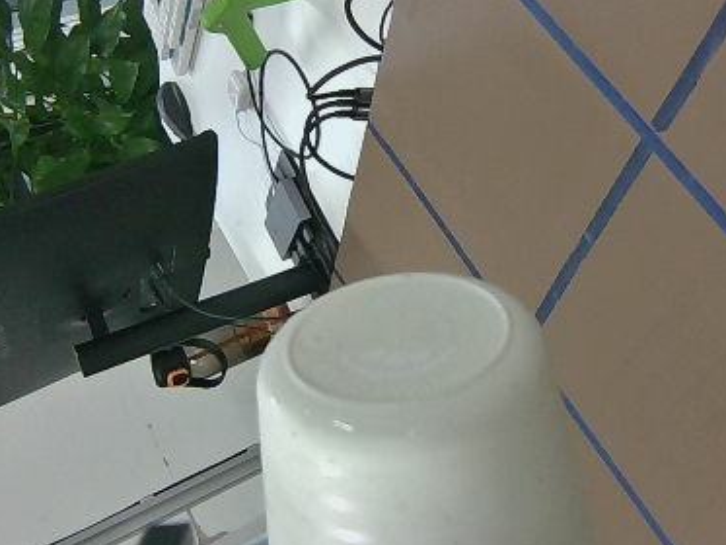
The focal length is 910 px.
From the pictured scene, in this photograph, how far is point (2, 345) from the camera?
3.571ft

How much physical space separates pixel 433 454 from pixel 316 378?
0.028 metres

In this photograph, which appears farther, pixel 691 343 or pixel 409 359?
pixel 691 343

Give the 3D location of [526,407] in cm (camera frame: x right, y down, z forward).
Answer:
(3.0, 2.5, 16.9)

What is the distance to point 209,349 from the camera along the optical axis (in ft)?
4.373

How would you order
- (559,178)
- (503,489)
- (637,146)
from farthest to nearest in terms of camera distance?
(559,178) → (637,146) → (503,489)

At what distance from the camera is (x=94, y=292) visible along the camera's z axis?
108.8cm

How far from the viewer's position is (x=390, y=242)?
0.828 meters

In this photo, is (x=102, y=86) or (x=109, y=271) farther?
(x=102, y=86)

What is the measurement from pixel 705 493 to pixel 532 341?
43.8 centimetres

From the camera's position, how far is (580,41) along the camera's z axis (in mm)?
503

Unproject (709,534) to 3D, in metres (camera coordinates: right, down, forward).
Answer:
(0.217, 0.164, 0.570)

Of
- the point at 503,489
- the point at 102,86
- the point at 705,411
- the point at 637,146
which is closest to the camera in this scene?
the point at 503,489

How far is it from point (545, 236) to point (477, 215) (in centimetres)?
8.1

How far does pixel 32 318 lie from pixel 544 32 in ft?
2.467

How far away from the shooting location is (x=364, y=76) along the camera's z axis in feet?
2.879

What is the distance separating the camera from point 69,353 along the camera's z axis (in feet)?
3.900

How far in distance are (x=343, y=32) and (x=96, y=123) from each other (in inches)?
79.90

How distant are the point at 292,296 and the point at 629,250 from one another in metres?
0.688

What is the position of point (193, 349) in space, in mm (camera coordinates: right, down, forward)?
(-247, 112, 1346)

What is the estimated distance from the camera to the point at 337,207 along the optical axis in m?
1.061

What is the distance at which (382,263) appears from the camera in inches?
33.86

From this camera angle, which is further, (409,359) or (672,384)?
(672,384)
